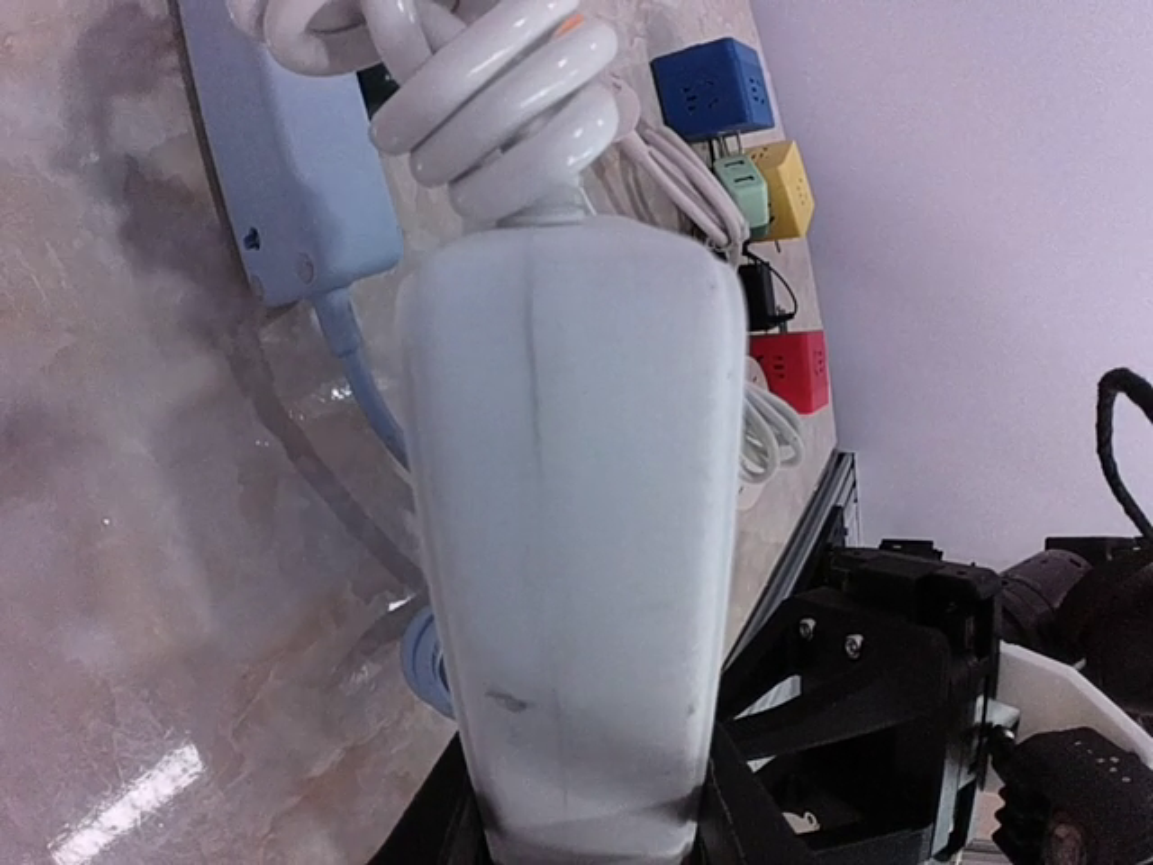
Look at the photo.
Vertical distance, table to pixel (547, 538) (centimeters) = 14.0
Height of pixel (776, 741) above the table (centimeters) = 13.5
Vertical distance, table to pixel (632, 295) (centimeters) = 15.0
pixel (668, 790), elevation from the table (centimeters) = 14.6
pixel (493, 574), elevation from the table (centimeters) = 13.5
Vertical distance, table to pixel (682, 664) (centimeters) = 15.0
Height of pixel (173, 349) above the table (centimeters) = 0.0
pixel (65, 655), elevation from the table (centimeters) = 0.0
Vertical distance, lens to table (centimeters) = 17.9
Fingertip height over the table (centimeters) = 12.4
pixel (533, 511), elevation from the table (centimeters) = 14.0
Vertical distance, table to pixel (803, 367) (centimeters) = 5.4
